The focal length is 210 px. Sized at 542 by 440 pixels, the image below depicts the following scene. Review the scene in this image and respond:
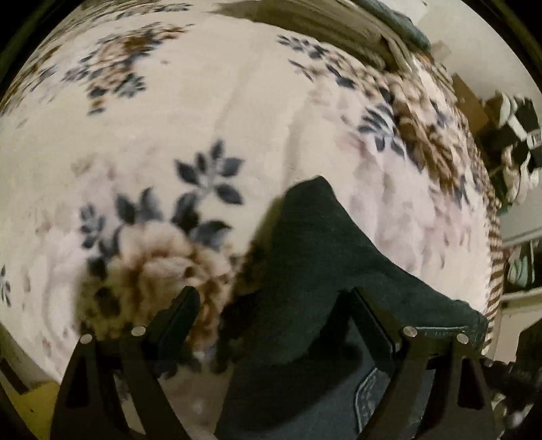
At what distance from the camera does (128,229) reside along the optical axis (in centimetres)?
15.2

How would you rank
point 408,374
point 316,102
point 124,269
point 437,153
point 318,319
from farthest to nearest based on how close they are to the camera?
point 437,153, point 316,102, point 124,269, point 318,319, point 408,374

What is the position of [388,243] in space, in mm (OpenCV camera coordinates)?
(118, 14, 190)

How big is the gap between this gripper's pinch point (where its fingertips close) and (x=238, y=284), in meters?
0.051

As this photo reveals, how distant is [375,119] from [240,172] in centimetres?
19.9

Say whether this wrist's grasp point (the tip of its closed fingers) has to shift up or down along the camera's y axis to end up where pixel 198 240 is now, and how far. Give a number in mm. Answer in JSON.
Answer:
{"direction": "up", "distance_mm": 26}

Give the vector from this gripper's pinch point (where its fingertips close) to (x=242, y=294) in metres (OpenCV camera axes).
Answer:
(-0.027, 0.021, 0.041)

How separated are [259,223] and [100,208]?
0.508 feet

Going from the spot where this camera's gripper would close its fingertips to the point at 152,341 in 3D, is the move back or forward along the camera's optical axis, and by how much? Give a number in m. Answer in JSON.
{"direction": "back", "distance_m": 0.069}

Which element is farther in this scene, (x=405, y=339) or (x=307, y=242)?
(x=307, y=242)

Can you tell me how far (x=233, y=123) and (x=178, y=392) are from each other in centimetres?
26.1

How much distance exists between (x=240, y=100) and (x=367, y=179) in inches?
5.98

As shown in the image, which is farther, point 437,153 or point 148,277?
point 437,153

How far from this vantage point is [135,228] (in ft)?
0.501

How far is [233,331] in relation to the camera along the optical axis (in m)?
0.165

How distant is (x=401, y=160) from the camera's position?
21.8 centimetres

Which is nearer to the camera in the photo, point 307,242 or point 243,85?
point 307,242

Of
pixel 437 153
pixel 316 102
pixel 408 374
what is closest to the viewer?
pixel 408 374

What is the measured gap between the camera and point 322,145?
0.189m

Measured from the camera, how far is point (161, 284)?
0.516 ft

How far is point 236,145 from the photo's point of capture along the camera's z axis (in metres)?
0.170

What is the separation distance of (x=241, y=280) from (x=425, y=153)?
317 millimetres

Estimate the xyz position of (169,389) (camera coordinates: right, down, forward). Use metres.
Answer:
(-0.099, 0.153, 0.136)

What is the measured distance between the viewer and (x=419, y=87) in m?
0.312

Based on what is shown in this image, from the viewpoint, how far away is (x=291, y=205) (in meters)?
0.161

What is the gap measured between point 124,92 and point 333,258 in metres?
0.265

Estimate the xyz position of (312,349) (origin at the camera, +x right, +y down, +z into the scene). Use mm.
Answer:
(23, 68, 103)
